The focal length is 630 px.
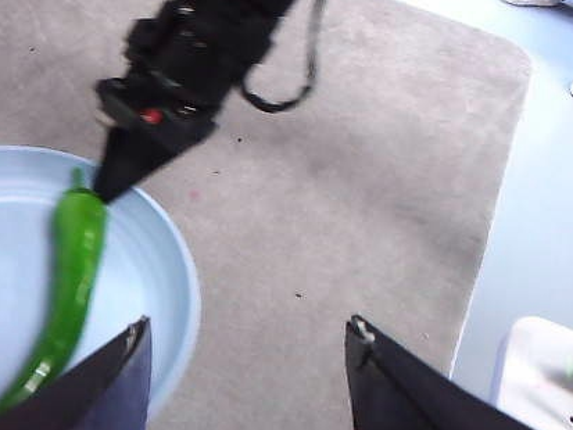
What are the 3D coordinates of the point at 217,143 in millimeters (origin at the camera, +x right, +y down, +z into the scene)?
(-67, -69, 604)

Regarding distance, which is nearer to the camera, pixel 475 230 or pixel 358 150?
pixel 475 230

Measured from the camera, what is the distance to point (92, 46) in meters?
0.67

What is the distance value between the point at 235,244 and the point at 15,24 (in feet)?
1.21

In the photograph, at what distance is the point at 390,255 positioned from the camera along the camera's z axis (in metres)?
0.55

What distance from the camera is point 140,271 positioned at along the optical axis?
379 mm

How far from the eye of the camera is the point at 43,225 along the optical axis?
357mm

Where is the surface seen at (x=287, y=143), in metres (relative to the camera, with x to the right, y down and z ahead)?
(0.001, -0.071, 0.623)

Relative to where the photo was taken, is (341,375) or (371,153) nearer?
(341,375)

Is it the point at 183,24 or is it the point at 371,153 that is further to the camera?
the point at 371,153

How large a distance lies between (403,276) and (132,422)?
444 mm

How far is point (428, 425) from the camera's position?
0.290 ft

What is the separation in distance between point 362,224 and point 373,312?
94mm

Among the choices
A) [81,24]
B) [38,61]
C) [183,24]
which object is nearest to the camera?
[183,24]

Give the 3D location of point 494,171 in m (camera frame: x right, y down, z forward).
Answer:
(0.209, -0.044, 0.650)

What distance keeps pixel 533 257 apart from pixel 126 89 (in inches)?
61.20

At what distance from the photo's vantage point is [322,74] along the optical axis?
71.1 centimetres

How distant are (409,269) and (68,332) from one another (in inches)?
12.13

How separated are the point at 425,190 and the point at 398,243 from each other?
0.08 m

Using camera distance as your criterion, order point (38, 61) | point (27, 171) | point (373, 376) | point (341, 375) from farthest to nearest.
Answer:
point (38, 61)
point (341, 375)
point (27, 171)
point (373, 376)

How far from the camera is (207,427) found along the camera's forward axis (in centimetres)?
41.6

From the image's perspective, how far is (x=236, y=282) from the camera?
1.642ft

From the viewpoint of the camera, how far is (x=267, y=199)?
56.7cm
